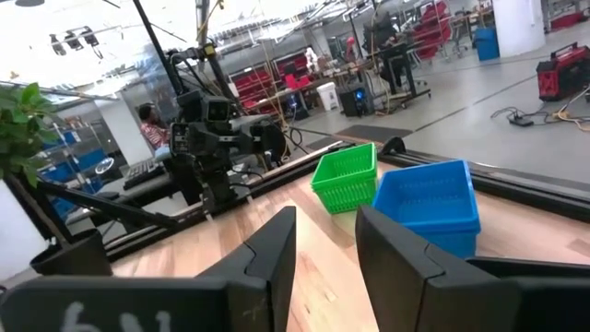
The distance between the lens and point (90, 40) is 3611 millimetres.
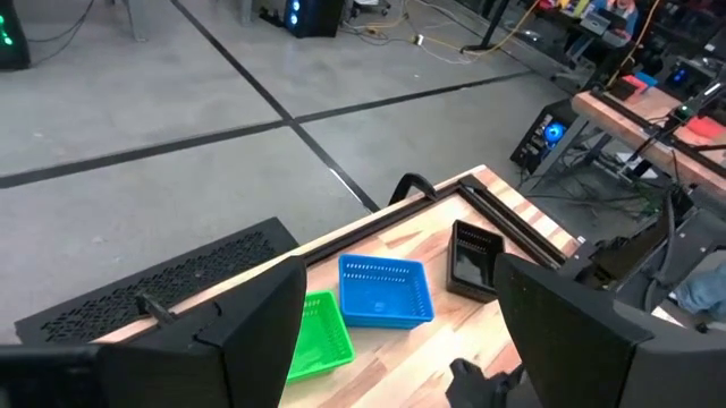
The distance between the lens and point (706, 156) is 1694 millimetres.
